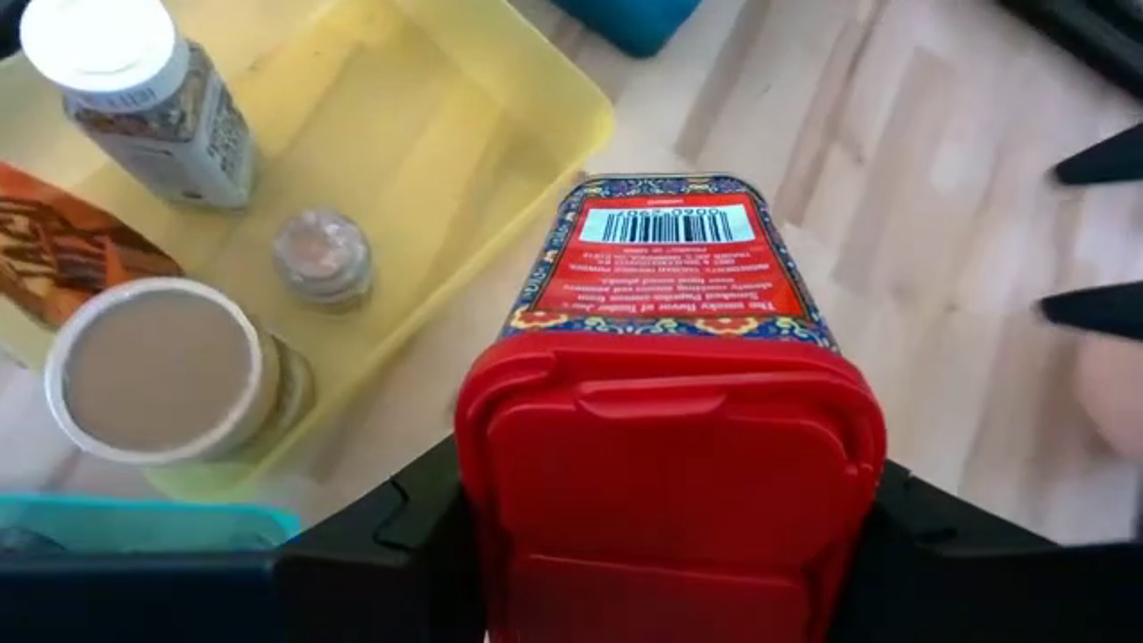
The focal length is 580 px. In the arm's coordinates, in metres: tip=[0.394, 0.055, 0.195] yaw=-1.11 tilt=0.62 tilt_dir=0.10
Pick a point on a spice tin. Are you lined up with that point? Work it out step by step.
Spice tin: at (670, 304)
Where the gripper would land if it went straight down: (629, 428)
Offset right in the picture ≈ -0.009 m, ignoring height (the point only appears right of the landing spot because of the viewpoint)
Offset up in the picture ≈ 0.012 m
Picture right, in the arm's axes = (cos(yaw), sin(yaw)) = (cos(-1.11), sin(-1.11)) = (0.445, -0.896)
Picture up, in the arm's axes = (-sin(yaw), cos(yaw)) = (0.896, 0.445)
Move = offset right * picture right + offset up * picture up = -0.009 * (0.445, -0.896) + 0.012 * (0.896, 0.445) = (0.007, 0.013) m
Goal = tip + move = (0.394, 0.055) + (0.007, 0.013) = (0.401, 0.068) m
Distance to move = sqrt(0.007^2 + 0.013^2) = 0.015 m
Lined up (within 0.02 m)? 0.015 < 0.02, so yes
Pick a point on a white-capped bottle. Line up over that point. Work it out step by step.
White-capped bottle: at (152, 97)
Where the gripper would land if it went straight down: (629, 428)
Offset right in the picture ≈ -0.141 m
Offset up in the picture ≈ 0.119 m
Picture right, in the arm's axes = (cos(yaw), sin(yaw)) = (cos(-1.11), sin(-1.11)) = (0.445, -0.896)
Picture up, in the arm's axes = (-sin(yaw), cos(yaw)) = (0.896, 0.445)
Move = offset right * picture right + offset up * picture up = -0.141 * (0.445, -0.896) + 0.119 * (0.896, 0.445) = (0.044, 0.179) m
Goal = tip + move = (0.394, 0.055) + (0.044, 0.179) = (0.438, 0.234) m
Distance to move = sqrt(0.044^2 + 0.179^2) = 0.184 m
Lined up before the move (within 0.02 m)? 0.184 >= 0.02, so no
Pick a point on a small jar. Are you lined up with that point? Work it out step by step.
Small jar: at (324, 259)
Where the gripper would land if it went straight down: (629, 428)
Offset right in the picture ≈ -0.086 m
Offset up in the picture ≈ 0.077 m
Picture right, in the arm's axes = (cos(yaw), sin(yaw)) = (cos(-1.11), sin(-1.11)) = (0.445, -0.896)
Picture up, in the arm's axes = (-sin(yaw), cos(yaw)) = (0.896, 0.445)
Move = offset right * picture right + offset up * picture up = -0.086 * (0.445, -0.896) + 0.077 * (0.896, 0.445) = (0.031, 0.111) m
Goal = tip + move = (0.394, 0.055) + (0.031, 0.111) = (0.425, 0.166) m
Distance to move = sqrt(0.031^2 + 0.111^2) = 0.115 m
Lined up (within 0.02 m)? 0.115 >= 0.02, so no
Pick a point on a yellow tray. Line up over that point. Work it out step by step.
Yellow tray: at (456, 125)
Where the gripper would land if it went straight down: (629, 428)
Offset right in the picture ≈ -0.033 m
Offset up in the picture ≈ 0.184 m
Picture right, in the arm's axes = (cos(yaw), sin(yaw)) = (cos(-1.11), sin(-1.11)) = (0.445, -0.896)
Picture up, in the arm's axes = (-sin(yaw), cos(yaw)) = (0.896, 0.445)
Move = offset right * picture right + offset up * picture up = -0.033 * (0.445, -0.896) + 0.184 * (0.896, 0.445) = (0.150, 0.111) m
Goal = tip + move = (0.394, 0.055) + (0.150, 0.111) = (0.544, 0.166) m
Distance to move = sqrt(0.150^2 + 0.111^2) = 0.187 m
Lined up before the move (within 0.02 m)? 0.187 >= 0.02, so no
